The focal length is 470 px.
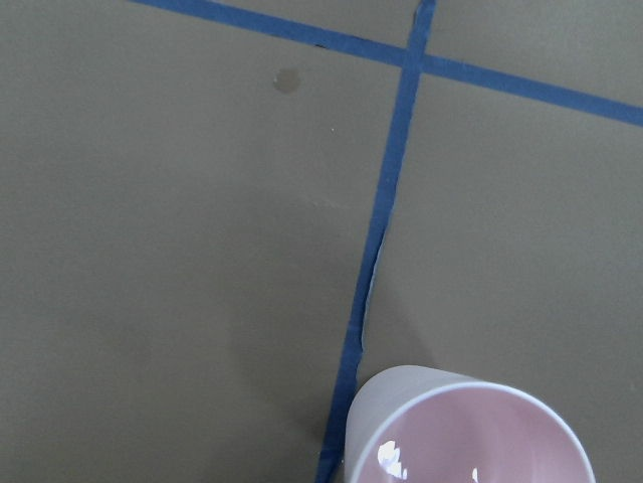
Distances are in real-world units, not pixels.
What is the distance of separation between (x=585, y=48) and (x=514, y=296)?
13.4cm

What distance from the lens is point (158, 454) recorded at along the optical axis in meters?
0.21

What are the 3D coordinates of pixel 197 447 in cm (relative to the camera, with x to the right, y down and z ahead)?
(-5.6, 9.2, 21.2)

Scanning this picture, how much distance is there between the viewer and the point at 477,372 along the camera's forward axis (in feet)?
0.73

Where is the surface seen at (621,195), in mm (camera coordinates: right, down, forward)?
(151, -24, 235)

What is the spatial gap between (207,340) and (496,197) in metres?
0.15

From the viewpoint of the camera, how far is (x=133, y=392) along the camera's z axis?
21.2cm

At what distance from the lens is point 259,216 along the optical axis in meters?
0.22

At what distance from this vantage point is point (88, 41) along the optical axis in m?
0.22

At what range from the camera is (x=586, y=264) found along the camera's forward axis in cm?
23.1

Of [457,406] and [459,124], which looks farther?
[459,124]

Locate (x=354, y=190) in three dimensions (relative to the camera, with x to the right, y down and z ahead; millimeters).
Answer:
(16, -26, 226)

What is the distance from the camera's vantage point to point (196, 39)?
22.7 cm

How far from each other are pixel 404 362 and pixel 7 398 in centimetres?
18.1

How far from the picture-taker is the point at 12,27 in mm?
222

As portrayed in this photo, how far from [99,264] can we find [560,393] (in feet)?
0.74

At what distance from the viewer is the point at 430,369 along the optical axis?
0.21 metres

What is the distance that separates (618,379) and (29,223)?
0.950 ft

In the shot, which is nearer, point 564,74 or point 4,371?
point 4,371

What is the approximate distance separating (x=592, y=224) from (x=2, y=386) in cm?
28.8
